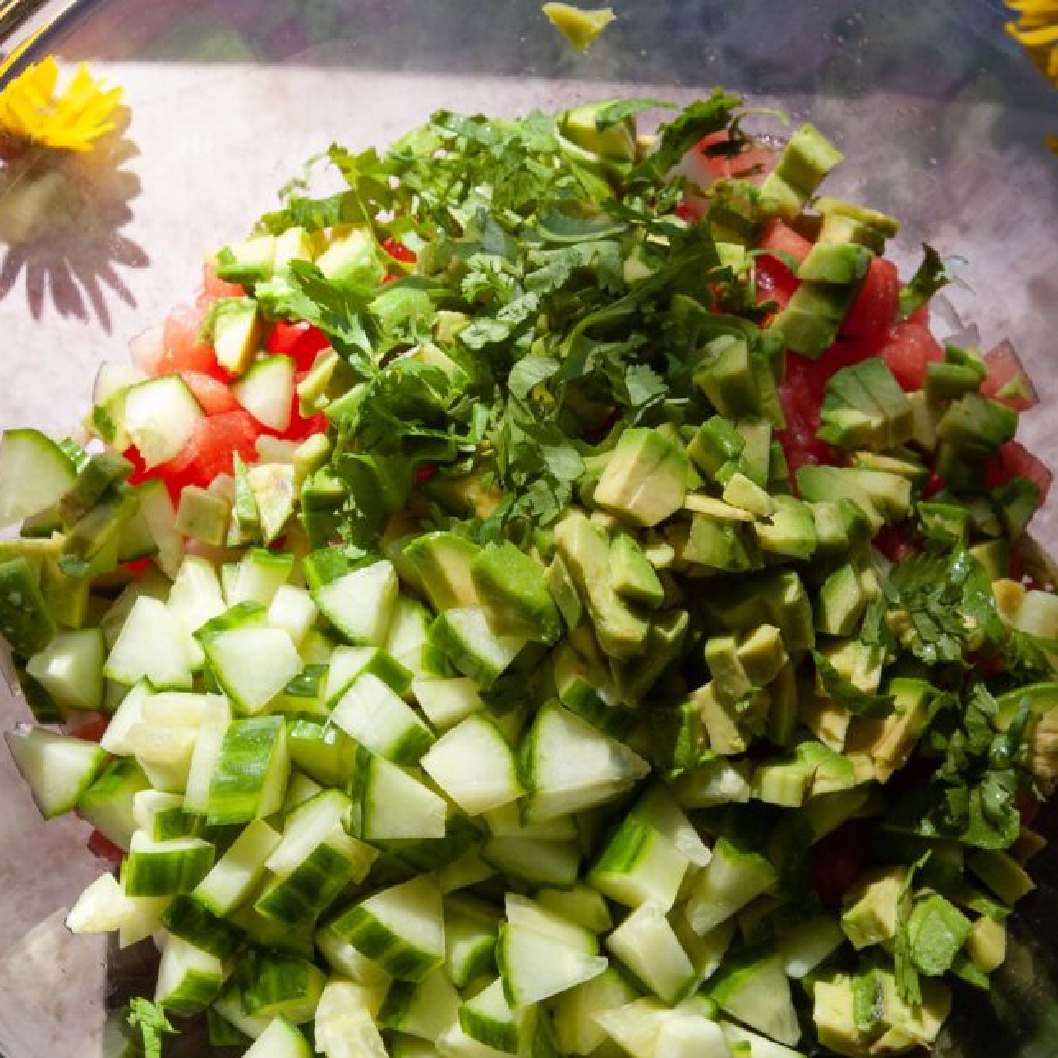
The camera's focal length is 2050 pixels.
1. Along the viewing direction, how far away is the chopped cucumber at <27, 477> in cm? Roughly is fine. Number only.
36
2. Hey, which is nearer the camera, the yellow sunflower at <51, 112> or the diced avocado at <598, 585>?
diced avocado
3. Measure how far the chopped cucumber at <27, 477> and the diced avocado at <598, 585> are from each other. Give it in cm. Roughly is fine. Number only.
11
